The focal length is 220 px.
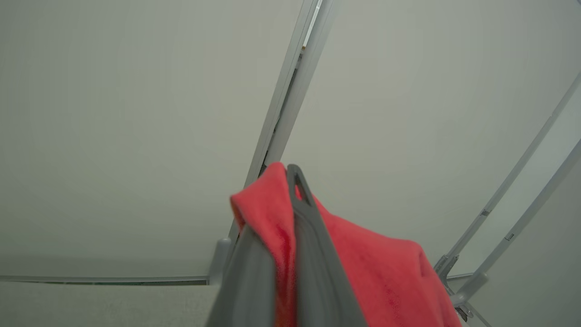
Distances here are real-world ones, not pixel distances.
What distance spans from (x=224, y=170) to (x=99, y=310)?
0.269 meters

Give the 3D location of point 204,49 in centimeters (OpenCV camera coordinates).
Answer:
(-12.9, -16.2, 33.5)

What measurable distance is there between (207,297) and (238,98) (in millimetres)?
337

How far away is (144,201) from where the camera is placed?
40.8 cm

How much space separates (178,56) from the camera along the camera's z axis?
33.3 centimetres

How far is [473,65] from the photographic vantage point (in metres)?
0.503

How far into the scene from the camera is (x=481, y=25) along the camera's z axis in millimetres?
471

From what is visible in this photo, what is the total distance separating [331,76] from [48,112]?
463 millimetres

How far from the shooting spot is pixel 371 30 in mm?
383

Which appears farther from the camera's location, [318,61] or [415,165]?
[415,165]

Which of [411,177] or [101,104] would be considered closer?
[101,104]

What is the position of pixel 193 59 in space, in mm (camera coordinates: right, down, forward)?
(-147, -148, 337)

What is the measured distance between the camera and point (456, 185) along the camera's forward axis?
0.658 m

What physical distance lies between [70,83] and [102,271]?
0.409 meters

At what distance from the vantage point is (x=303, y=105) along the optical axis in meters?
0.407

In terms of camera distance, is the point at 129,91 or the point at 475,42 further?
the point at 475,42

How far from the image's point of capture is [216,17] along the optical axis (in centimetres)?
32.7

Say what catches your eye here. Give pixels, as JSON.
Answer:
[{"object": "frame posts", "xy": [529, 214]}]
